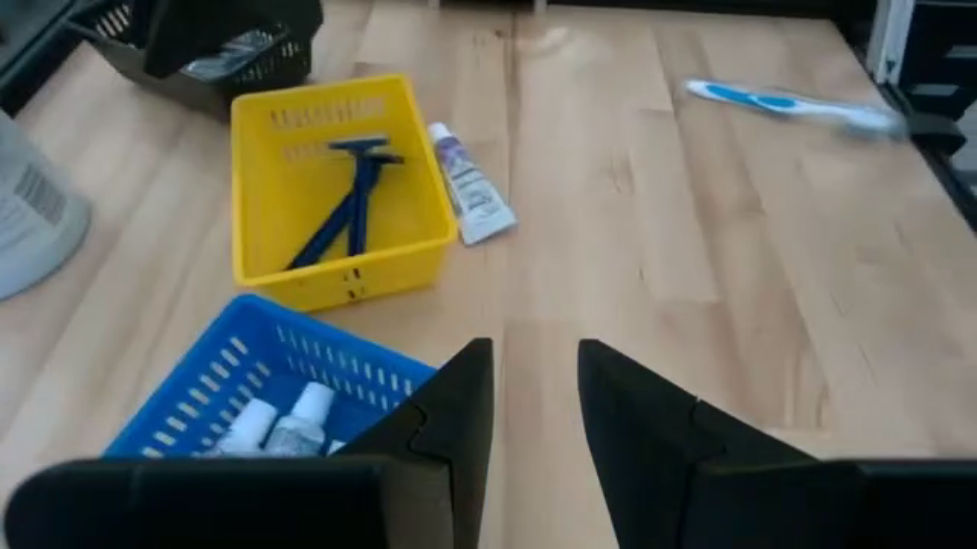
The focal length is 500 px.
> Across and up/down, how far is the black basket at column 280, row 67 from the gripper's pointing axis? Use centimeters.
17.4cm to the left, 7.9cm up.
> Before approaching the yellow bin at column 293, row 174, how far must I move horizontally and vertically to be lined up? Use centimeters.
15.2cm to the left, 0.6cm up.
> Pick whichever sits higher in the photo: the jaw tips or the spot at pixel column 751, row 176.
The spot at pixel column 751, row 176.
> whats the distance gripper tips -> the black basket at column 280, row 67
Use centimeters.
36.7cm.
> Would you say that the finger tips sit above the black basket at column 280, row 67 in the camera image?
No.
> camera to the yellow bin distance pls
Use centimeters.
35.0cm.
